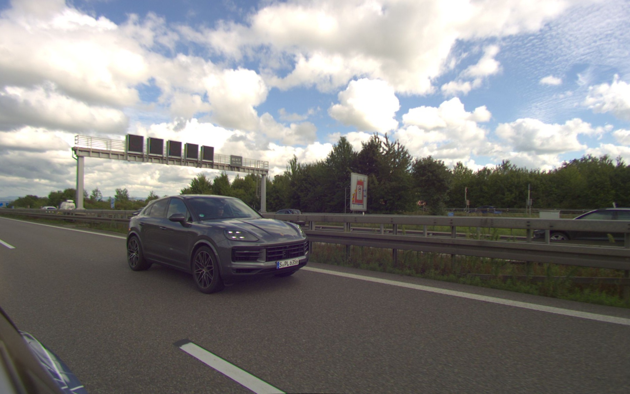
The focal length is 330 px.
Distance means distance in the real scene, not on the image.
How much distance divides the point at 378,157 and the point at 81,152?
2832 centimetres

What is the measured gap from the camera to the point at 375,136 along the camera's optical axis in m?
38.2

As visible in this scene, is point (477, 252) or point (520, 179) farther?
point (520, 179)

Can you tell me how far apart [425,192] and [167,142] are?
2607 cm

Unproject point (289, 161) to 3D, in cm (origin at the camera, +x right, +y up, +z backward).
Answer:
(-315, 527, -5088)

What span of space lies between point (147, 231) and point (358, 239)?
4725mm

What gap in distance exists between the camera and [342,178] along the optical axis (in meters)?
40.8

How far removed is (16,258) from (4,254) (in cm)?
149

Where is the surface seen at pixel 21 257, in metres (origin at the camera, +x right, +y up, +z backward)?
(-8.15, -1.69, -9.25)

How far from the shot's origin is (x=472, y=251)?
6.20 meters

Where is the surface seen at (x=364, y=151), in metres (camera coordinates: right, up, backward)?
(6.41, 5.03, -38.37)

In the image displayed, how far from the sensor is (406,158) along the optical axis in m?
36.7

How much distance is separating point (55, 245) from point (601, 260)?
15.7 metres

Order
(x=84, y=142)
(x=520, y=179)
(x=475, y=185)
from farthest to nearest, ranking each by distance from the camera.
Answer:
(x=475, y=185) > (x=520, y=179) > (x=84, y=142)

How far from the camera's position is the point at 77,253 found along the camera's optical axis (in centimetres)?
1003

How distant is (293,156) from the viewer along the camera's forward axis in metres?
50.4

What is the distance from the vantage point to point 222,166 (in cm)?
3853

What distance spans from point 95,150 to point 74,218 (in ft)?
22.4

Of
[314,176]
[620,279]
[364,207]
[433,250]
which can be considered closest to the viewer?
[620,279]

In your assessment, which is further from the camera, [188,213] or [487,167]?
[487,167]

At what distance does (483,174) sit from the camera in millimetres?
55655

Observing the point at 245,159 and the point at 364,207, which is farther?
the point at 245,159

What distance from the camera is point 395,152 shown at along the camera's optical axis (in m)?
36.5
